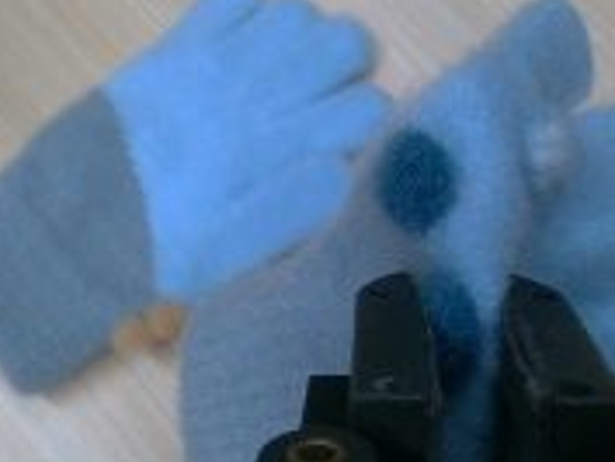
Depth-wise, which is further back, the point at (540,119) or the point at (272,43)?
point at (272,43)
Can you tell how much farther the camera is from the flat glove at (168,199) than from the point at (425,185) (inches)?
4.9
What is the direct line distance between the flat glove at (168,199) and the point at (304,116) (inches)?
1.8
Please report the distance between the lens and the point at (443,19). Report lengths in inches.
9.3
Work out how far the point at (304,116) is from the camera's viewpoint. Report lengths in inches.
8.7
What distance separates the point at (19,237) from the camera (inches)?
8.1
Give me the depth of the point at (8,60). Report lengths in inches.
9.7
